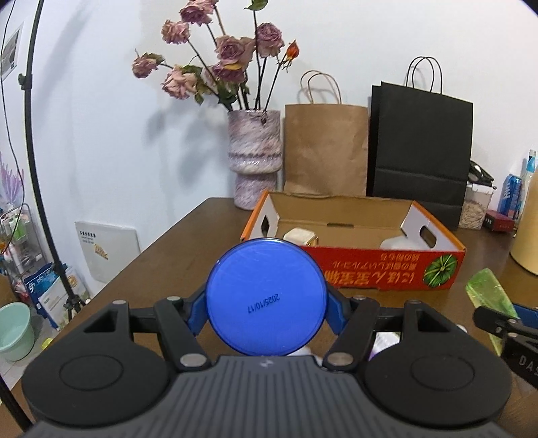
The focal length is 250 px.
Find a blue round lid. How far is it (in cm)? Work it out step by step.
Location: (266, 291)
Edges: (206, 298), (326, 295)
Apparent span = sqrt((326 - 206)**2 + (298 - 295)**2) = 120 px
Real span ~ 6.1 cm
Depth = focal length * real span / apparent span = 250 * 6.1 / 120 = 12.7 cm
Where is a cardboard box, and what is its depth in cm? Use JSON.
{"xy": [353, 228], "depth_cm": 51.5}
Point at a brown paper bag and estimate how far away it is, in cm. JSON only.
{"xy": [325, 139], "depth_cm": 55.5}
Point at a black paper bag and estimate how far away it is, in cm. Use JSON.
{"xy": [421, 145], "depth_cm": 46.7}
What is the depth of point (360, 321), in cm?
8.2
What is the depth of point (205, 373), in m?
0.053
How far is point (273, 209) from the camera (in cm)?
51.3
